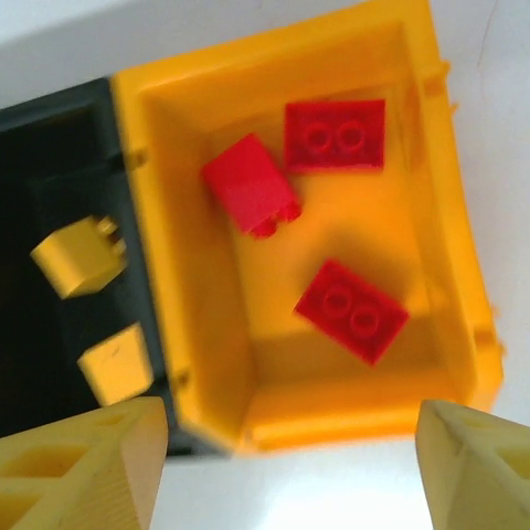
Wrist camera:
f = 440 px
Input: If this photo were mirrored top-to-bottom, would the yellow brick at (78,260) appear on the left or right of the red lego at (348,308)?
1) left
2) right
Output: 1
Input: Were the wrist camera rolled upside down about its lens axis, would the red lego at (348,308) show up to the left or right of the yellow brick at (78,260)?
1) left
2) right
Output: 1
